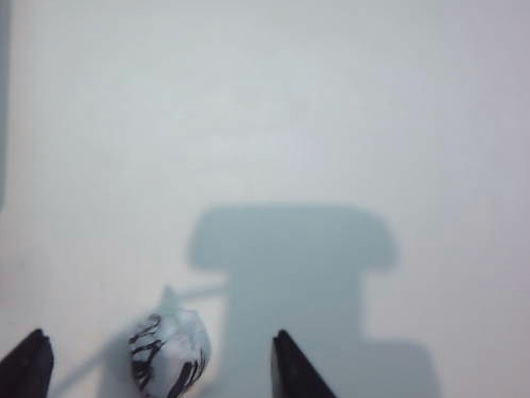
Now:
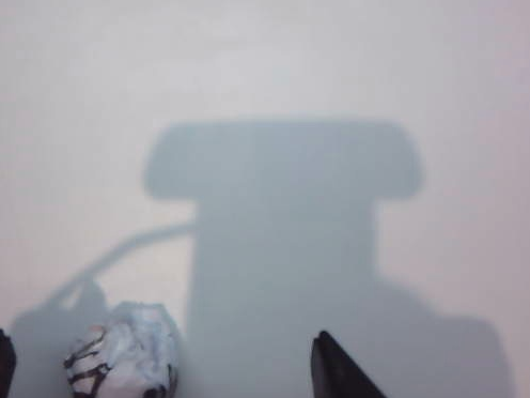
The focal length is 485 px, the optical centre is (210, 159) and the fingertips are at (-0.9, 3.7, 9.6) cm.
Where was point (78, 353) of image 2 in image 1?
[140, 333]
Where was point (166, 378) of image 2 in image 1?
[198, 357]
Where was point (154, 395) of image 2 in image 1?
[189, 368]
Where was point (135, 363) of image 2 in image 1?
[179, 342]
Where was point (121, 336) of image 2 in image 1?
[170, 325]
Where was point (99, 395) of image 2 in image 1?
[153, 362]
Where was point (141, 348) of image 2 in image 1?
[183, 334]
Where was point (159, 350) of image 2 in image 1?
[194, 338]
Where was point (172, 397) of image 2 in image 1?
[200, 375]
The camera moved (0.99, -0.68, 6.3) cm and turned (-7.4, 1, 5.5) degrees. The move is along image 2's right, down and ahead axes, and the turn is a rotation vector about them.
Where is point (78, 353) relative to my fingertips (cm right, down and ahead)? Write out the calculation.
Same point in image 1: (140, 333)
Lens distortion: small
With the camera's turn undone = (140, 333) rotated by (7.4, -1, -5.5) degrees = (148, 271)
Shift in y = 271 - 353 = -82 px
Pixels from centre = 271 - 159 = 112 px
Depth = (focal length × move down - pixels from centre × move ahead) / shift = (485 × (-0.68) - 112 × 6.3) / (-82) = (-329.8 - 705.6) / (-82) = -1035.4 / (-82) = 12.6 cm
Right of the camera = (x - centre x) × depth / focal length = (78 - 210) × 12.6 / 485 = -3.4 cm
Down from the camera = (y - centre y) × depth / focal length = (353 - 159) × 12.6 / 485 = 5.0 cm
From the fingertips = (right, down, depth) - fingertips = (-3.4, 5.0, 12.6) - (-0.9, 3.7, 9.6) = (-2.5, 1.3, 3.0) cm
Between the fingers? no
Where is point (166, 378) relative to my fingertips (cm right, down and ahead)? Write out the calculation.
Same point in image 1: (198, 357)
Lens distortion: small
With the camera's turn undone = (198, 357) rotated by (7.4, -1, -5.5) degrees = (206, 288)
Shift in y = 288 - 378 = -90 px
Pixels from centre = 288 - 159 = 129 px
Depth = (focal length × move down - pixels from centre × move ahead) / shift = (485 × (-0.68) - 129 × 6.3) / (-90) = (-329.8 - 812.7) / (-90) = -1142.5 / (-90) = 12.7 cm
Right of the camera = (x - centre x) × depth / focal length = (166 - 210) × 12.7 / 485 = -1.2 cm
Down from the camera = (y - centre y) × depth / focal length = (378 - 159) × 12.7 / 485 = 5.7 cm
From the fingertips = (right, down, depth) - fingertips = (-1.2, 5.7, 12.7) - (-0.9, 3.7, 9.6) = (-0.3, 2.0, 3.1) cm
Between the fingers? no
